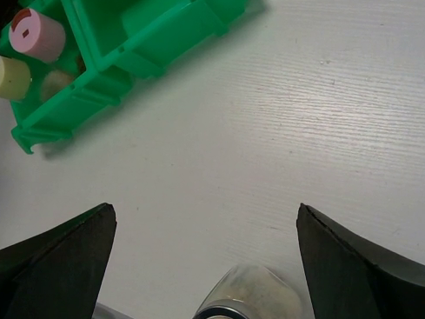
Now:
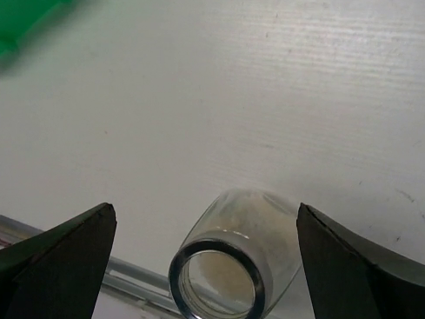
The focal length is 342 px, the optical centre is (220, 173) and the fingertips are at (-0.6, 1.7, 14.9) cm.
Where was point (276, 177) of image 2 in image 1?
[280, 254]
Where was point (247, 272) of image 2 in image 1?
out of view
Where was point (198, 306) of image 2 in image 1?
out of view
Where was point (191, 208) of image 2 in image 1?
[207, 278]
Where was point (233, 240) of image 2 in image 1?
[240, 308]
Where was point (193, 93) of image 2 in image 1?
[212, 181]
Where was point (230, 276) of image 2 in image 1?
out of view
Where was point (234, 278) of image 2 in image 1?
out of view
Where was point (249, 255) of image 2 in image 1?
out of view
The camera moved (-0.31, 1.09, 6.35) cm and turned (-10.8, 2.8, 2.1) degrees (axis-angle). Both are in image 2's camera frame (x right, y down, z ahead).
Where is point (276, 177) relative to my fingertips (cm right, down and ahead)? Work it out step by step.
In image 1: (280, 254)
Lens distortion: small
Without the rotation = (280, 254) rotated by (10.8, -2.8, -2.1) degrees = (263, 186)
Disparity in x = 263 − 276 = -13 px
Pixels from centre = 263 − 220 = 43 px
Depth = (focal length × move right − pixels from centre × move ahead) / disparity = (342 × (-0.31) − 43 × 6.35) / (-13) = (-106.02 − 273.05) / (-13) = -379.07 / (-13) = 29.2 cm
Right of the camera = (x − centre x) × depth / focal length = (276 − 220) × 29.2 / 342 = 4.8 cm
Down from the camera = (y − centre y) × depth / focal length = (177 − 173) × 29.2 / 342 = 0.3 cm
From the fingertips = (right, down, depth) − fingertips = (4.8, 0.3, 29.2) − (-0.6, 1.7, 14.9) = (5.4, -1.4, 14.3) cm
Between the fingers? no
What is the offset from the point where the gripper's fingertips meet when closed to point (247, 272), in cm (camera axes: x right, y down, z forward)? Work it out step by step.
In image 1: out of view, so can't triangulate
Depth ≈ 20.6 cm
Right of the camera = (x − centre x) × depth / focal length = (247 − 220) × 20.6 / 342 = 1.6 cm
Down from the camera = (y − centre y) × depth / focal length = (272 − 173) × 20.6 / 342 = 6.0 cm
From the fingertips = (right, down, depth) − fingertips = (1.6, 6.0, 20.6) − (-0.6, 1.7, 14.9) = (2.2, 4.3, 5.7) cm
Between the fingers? no
